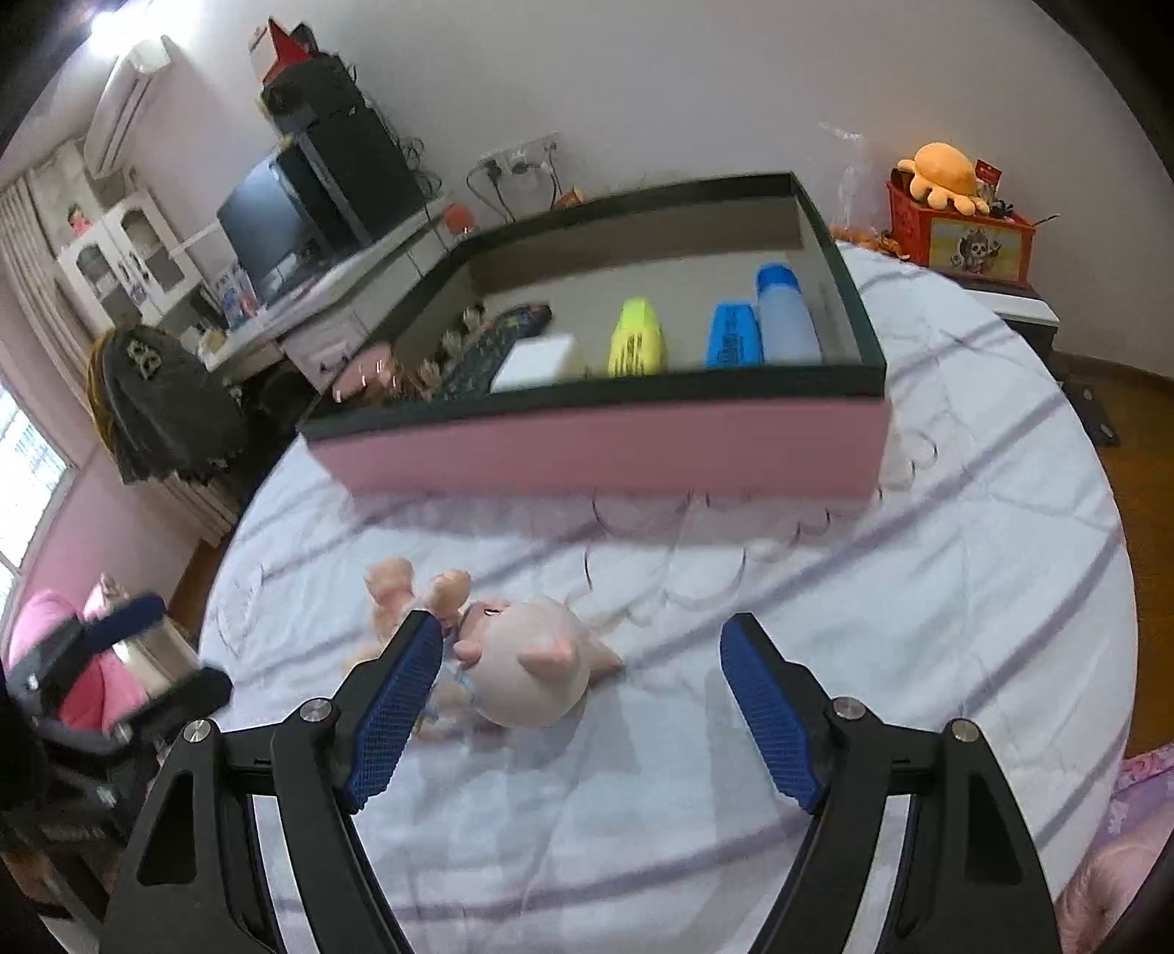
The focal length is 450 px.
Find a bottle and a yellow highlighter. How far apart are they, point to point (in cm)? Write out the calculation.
Bottle: pixel (784, 319), depth: about 17.7 cm
Yellow highlighter: pixel (637, 343), depth: about 21.3 cm
Gap in the image plane: about 6.4 cm
Depth gap = 21.3 - 17.7 = 3.6 cm
Distance = sqrt(gap in the image plane^2 + depth gap^2) = sqrt(6.4^2 + 3.6^2) = 7.3 cm
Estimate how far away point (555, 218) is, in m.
0.305
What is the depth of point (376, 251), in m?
0.830
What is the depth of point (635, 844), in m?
0.101
